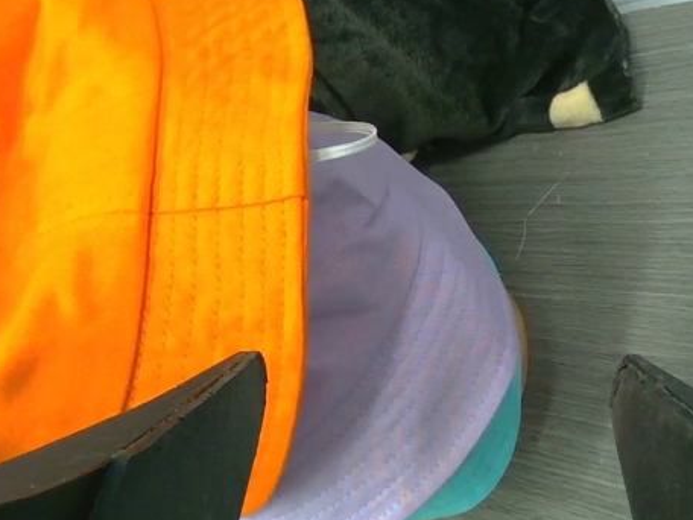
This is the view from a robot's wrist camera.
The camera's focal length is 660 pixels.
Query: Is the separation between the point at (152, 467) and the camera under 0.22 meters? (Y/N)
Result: Y
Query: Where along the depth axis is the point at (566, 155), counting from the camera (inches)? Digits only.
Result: 15.6
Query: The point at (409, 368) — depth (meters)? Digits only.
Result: 0.244
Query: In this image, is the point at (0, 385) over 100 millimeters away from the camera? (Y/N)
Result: Y
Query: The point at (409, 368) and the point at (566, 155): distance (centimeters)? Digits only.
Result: 21.7
